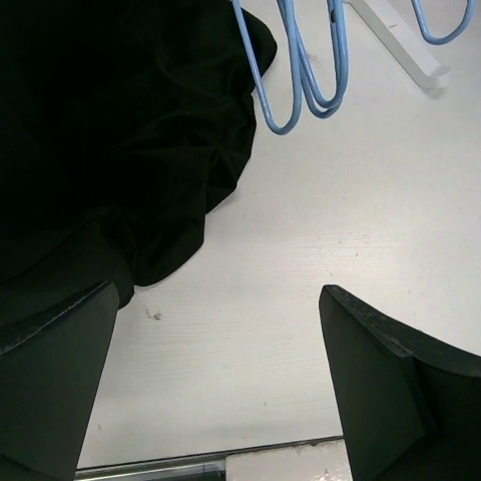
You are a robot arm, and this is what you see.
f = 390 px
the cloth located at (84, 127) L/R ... Left.
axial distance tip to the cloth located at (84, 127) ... 9.6 in.
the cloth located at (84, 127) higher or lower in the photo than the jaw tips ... Higher.
